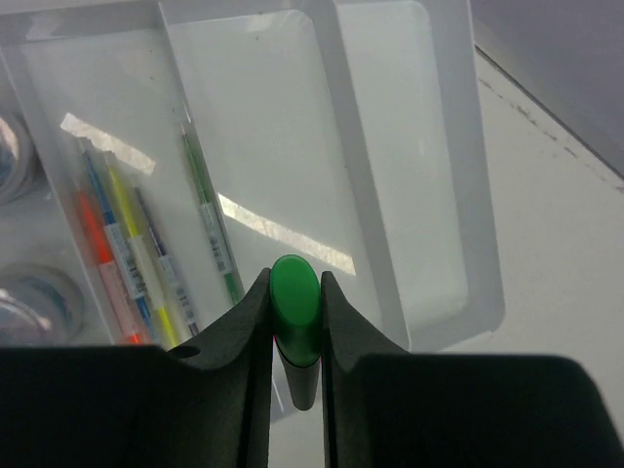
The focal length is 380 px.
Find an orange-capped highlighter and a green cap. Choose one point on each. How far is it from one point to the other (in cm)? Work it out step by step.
Orange-capped highlighter: pixel (109, 272), depth ≈ 23.1 cm
Green cap: pixel (295, 288), depth ≈ 12.5 cm
Offset in the image plane ≈ 12.0 cm
Depth offset = 23.1 - 12.5 = 10.6 cm
Straight-line distance = √(offset in the image plane² + depth offset²) = √(12.0² + 10.6²) = 16.0 cm
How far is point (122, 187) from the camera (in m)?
0.233
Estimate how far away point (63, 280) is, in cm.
21.9
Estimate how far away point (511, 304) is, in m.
0.362
